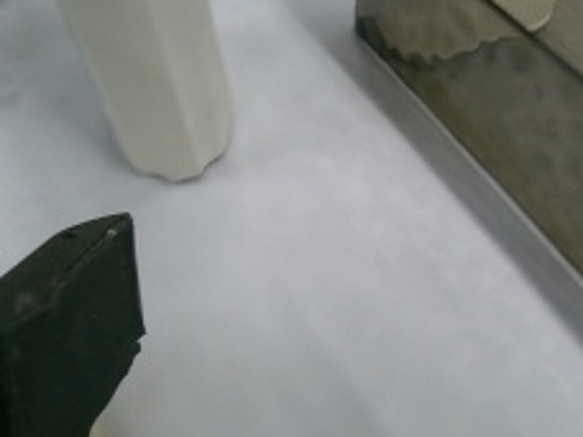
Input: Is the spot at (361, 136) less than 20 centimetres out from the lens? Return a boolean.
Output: False
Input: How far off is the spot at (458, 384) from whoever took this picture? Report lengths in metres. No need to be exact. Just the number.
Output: 0.20
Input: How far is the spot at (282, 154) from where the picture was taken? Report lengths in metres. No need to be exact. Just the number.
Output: 0.26
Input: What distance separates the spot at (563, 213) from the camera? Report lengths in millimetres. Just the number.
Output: 209
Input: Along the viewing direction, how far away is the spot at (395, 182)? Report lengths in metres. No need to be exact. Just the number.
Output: 0.25
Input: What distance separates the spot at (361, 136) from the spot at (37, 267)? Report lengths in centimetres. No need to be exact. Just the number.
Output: 20
